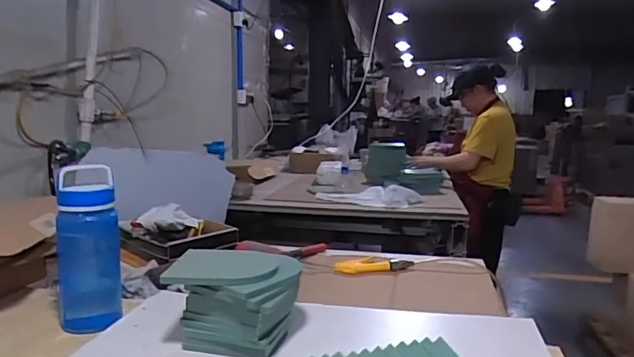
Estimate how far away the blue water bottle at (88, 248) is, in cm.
89.3
